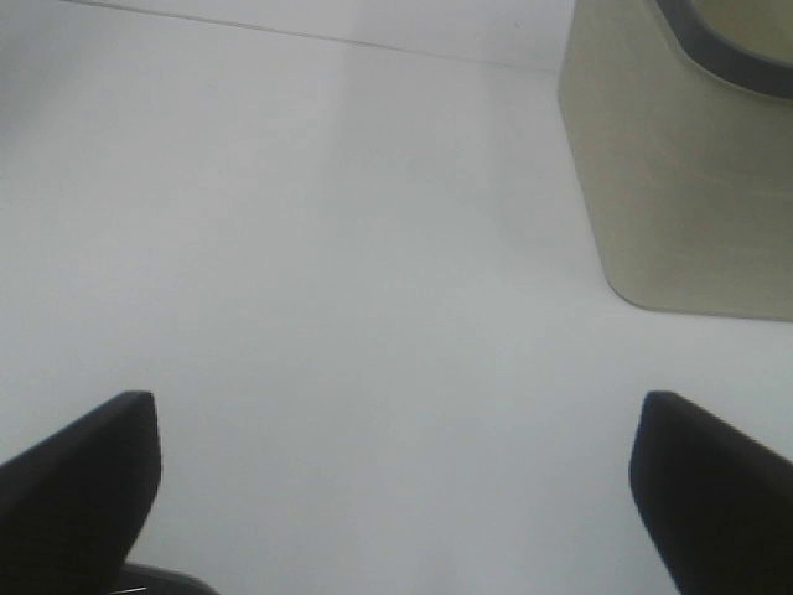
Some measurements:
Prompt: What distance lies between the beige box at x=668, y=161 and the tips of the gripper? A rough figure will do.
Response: 331 mm

